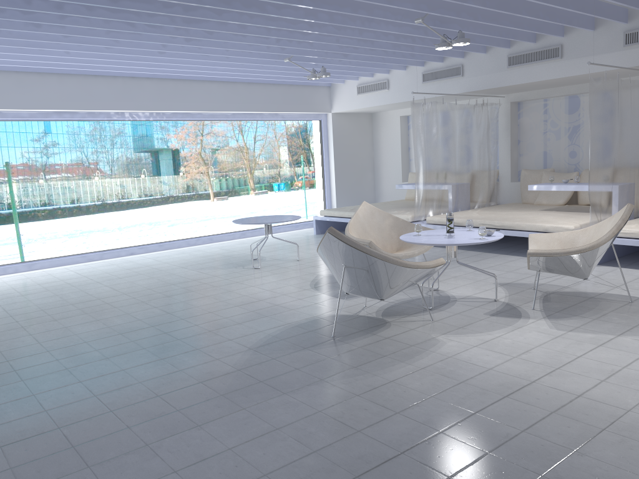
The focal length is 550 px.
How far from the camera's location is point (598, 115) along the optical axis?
17.8 feet

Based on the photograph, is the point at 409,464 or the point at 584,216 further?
the point at 584,216

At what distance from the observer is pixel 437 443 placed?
233cm

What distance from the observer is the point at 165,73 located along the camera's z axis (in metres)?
7.44

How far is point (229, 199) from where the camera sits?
10.6m

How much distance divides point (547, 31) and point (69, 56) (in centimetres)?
529

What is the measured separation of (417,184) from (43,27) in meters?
4.55

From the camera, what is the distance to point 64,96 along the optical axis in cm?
702

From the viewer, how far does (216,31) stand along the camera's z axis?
5.23m

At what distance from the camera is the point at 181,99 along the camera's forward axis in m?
8.00

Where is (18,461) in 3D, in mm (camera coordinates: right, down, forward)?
(-1293, 953, 2377)

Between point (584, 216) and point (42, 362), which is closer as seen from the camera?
point (42, 362)

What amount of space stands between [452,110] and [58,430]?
6.29 m

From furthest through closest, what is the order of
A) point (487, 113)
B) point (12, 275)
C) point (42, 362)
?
point (487, 113) → point (12, 275) → point (42, 362)

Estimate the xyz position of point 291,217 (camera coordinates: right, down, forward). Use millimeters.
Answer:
(-341, -266, 6654)

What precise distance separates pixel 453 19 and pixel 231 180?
5923mm

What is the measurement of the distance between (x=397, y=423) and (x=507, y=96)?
6831 millimetres

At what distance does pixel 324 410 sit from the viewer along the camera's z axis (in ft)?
8.84

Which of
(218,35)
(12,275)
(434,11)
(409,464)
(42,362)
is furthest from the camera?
(12,275)

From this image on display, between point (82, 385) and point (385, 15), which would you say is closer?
point (82, 385)

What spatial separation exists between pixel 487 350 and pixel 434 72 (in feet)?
18.0

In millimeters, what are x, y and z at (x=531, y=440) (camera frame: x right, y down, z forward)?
(888, 841, 2313)

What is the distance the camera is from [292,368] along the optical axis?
10.7 ft
